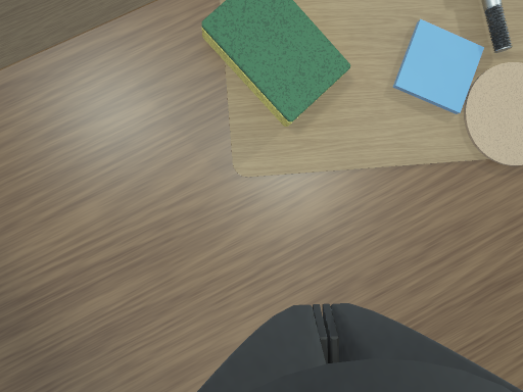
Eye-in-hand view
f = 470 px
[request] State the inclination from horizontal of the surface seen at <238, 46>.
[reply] ~0 deg
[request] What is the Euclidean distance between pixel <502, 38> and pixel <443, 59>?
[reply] ~5 cm
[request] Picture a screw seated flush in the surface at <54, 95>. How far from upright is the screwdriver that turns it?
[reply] ~0 deg
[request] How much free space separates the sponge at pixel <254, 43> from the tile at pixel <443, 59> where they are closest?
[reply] ~5 cm
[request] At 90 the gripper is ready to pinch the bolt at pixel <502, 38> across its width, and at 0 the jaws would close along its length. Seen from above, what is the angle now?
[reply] ~79 deg
